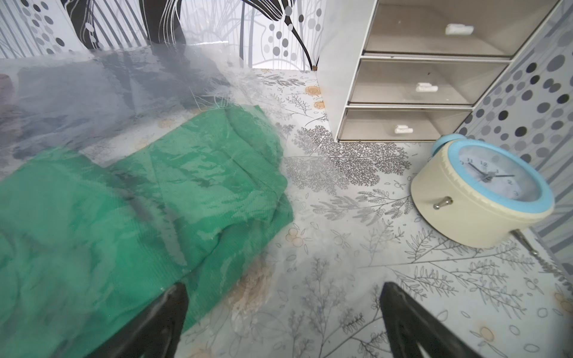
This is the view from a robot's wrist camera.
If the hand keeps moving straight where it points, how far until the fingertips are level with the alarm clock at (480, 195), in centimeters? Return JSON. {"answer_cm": 7.1}
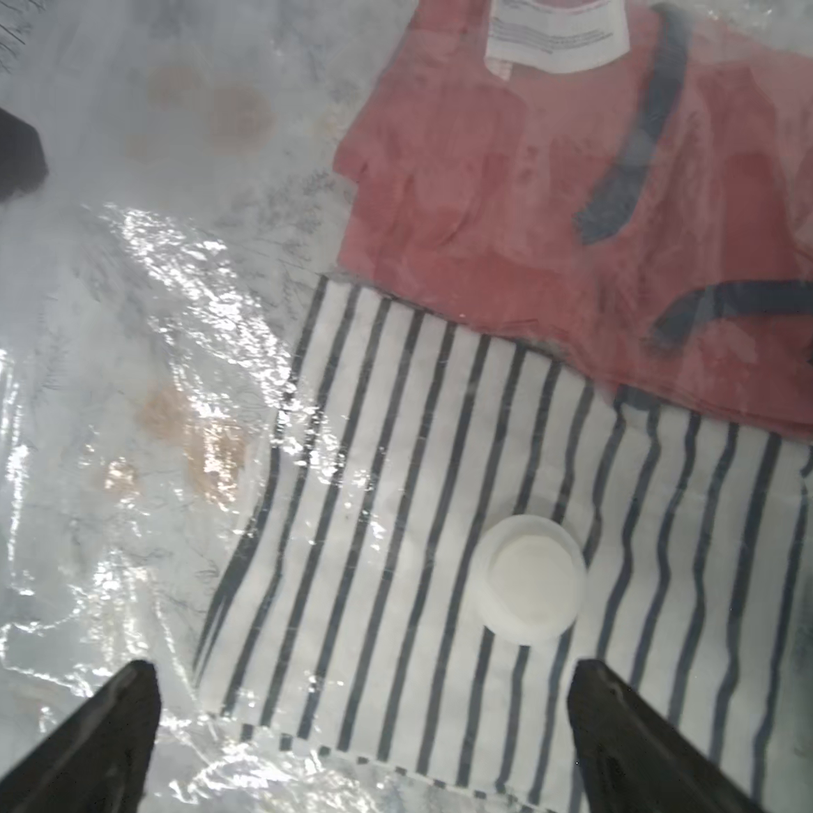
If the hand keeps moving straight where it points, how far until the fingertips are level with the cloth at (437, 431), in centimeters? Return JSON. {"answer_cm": 15.1}
